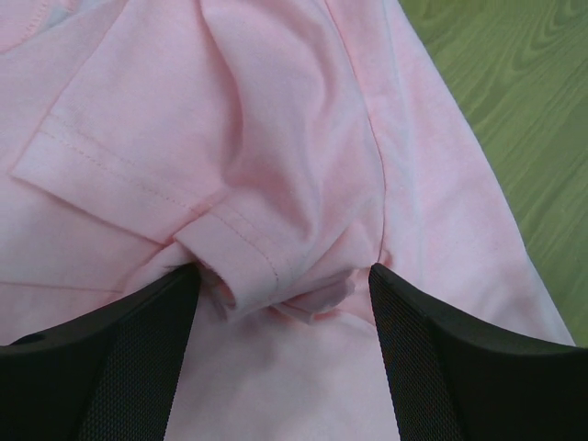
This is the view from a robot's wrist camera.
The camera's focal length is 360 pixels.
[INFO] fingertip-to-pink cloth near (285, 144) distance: 2 inches.
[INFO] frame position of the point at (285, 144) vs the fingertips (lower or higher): Higher.
